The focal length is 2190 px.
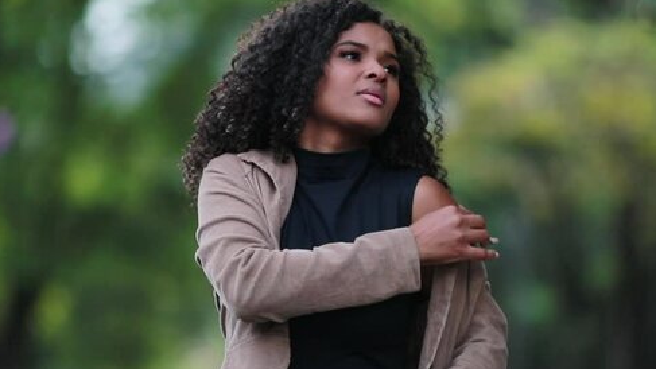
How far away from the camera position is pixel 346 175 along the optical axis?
13.8 ft

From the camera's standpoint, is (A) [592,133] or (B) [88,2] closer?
(B) [88,2]

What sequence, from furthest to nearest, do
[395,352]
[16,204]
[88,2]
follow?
[16,204], [88,2], [395,352]

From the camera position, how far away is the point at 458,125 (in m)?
27.6

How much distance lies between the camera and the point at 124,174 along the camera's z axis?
73.6ft

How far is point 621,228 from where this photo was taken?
1027 inches

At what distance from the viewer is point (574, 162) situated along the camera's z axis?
27372mm

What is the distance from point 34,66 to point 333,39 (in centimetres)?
1509

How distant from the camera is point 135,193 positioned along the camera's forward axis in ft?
76.4

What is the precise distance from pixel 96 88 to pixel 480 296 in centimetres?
1734

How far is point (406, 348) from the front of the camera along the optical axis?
4.14 m

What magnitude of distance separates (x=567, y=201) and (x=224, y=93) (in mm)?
24566

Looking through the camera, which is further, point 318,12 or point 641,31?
point 641,31

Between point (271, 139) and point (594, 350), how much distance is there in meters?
28.7

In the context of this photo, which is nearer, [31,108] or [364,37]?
[364,37]

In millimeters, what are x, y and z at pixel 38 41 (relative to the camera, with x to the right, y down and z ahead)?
(-2410, -1194, 18193)

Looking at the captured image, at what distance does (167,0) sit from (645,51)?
271 inches

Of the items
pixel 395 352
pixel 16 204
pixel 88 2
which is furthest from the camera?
pixel 16 204

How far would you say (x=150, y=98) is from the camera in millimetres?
21786

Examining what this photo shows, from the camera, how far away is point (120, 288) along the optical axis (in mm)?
25713

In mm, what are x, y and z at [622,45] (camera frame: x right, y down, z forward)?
(3427, -1620, 25359)

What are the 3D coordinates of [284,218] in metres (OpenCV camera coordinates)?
(-0.08, 0.07, 4.18)

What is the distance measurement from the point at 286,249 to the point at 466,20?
19580 millimetres
